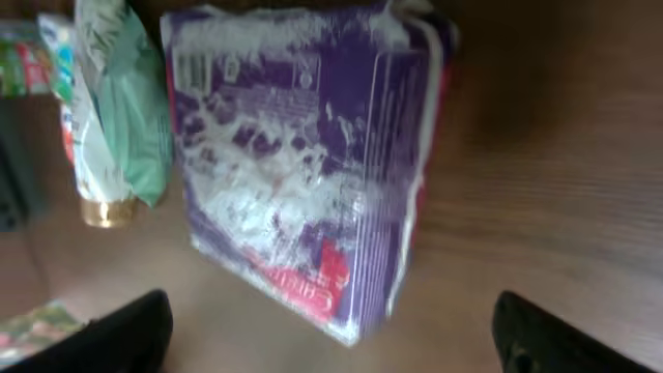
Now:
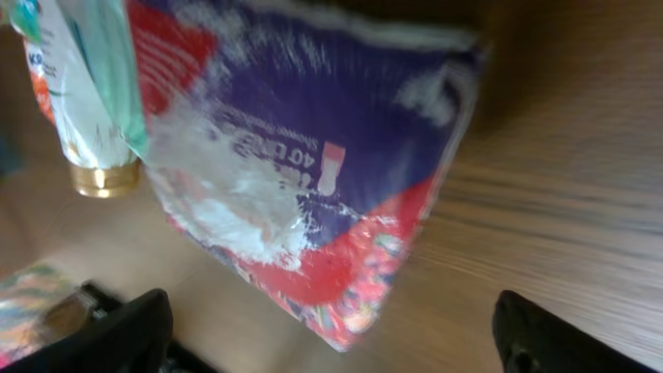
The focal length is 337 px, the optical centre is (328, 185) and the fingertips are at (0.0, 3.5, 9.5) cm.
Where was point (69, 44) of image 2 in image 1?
[90, 105]
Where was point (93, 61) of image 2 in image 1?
[104, 118]
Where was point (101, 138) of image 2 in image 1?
[107, 178]
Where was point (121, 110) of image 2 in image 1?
[122, 154]
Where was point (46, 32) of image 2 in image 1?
[75, 97]
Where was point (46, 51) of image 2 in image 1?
[73, 111]
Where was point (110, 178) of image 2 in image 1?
[112, 211]
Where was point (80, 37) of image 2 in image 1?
[96, 101]
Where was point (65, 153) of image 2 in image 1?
[79, 190]
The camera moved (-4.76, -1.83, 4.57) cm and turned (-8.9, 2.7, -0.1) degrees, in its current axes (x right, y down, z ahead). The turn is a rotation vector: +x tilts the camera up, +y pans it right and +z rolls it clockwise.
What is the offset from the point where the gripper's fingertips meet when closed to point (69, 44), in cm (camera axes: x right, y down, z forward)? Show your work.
In image 1: (90, 105)
Lens distortion: small, but the parallax is too slight for a reliable depth
Depth by eye ~ 18.3 cm
Right of the camera ~ -14.2 cm
Down from the camera ~ -7.8 cm
From the fingertips = (right, down, depth) - fingertips = (-14.2, -7.8, 18.3) - (0.0, 3.5, 9.5) = (-14.2, -11.3, 8.8) cm
Would the fingertips close on that exact spot? no
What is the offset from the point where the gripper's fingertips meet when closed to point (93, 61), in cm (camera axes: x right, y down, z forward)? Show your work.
In image 1: (104, 118)
Lens distortion: small
With the camera's turn undone = (104, 118) rotated by (8.9, -2.7, 0.1) degrees = (69, 58)
Parallax in x = 69 - 93 = -24 px
Pixels from centre = 69 - 328 = -259 px
Depth = (focal length * move right - pixels from centre * move ahead) / parallax = (337 * (-4.76) - (-259) * 4.57) / (-24) = (-1604.12 - (-1183.63)) / (-24) = -420.49 / (-24) = 17.5 cm
Right of the camera = (x - centre x) * depth / focal length = (93 - 328) * 17.5 / 337 = -12.2 cm
Down from the camera = (y - centre y) * depth / focal length = (61 - 185) * 17.5 / 337 = -6.4 cm
From the fingertips = (right, down, depth) - fingertips = (-12.2, -6.4, 17.5) - (0.0, 3.5, 9.5) = (-12.2, -9.9, 8.0) cm
Would the fingertips close on that exact spot? no
